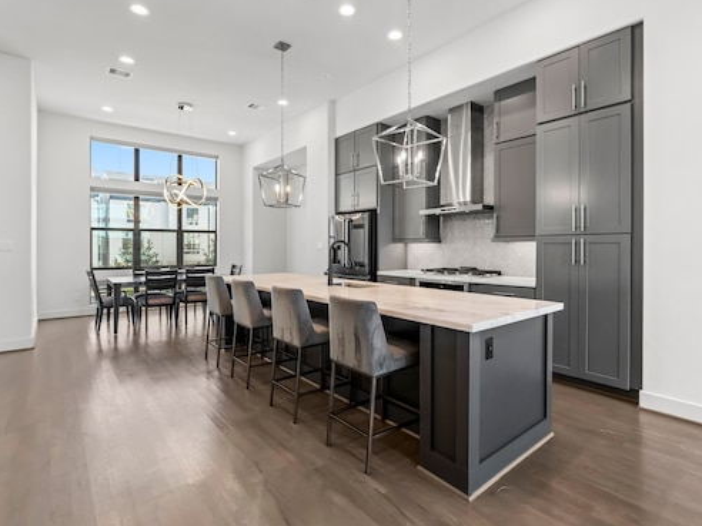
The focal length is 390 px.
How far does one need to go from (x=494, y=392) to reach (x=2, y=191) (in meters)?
5.57

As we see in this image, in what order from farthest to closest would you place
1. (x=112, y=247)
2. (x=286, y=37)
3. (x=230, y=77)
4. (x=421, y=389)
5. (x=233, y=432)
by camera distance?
(x=112, y=247), (x=230, y=77), (x=286, y=37), (x=233, y=432), (x=421, y=389)

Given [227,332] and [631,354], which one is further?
[227,332]

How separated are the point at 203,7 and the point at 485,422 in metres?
4.13

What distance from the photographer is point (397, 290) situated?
10.5 ft

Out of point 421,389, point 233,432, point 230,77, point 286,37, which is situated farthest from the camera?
point 230,77

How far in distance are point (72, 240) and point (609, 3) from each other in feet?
26.4

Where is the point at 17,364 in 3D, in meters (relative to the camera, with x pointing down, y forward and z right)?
(1.03, 4.16, -3.41)

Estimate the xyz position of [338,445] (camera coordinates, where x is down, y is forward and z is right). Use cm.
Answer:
(110, 242, -7)

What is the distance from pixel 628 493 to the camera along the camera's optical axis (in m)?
1.89

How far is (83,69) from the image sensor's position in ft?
16.3

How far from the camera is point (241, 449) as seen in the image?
7.81 ft

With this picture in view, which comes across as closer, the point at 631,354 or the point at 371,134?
the point at 631,354

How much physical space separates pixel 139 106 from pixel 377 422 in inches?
243

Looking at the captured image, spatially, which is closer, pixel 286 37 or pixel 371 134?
pixel 286 37

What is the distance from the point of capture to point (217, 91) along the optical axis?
5.68m

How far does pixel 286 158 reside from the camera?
754 cm

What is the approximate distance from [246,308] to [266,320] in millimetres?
197

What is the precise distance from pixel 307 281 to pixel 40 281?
17.7ft

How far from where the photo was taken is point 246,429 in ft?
8.65

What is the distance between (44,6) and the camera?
3639mm

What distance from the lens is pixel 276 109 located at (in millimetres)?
6375

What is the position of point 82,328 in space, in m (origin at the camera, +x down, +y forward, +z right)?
(0.96, 5.97, -3.98)
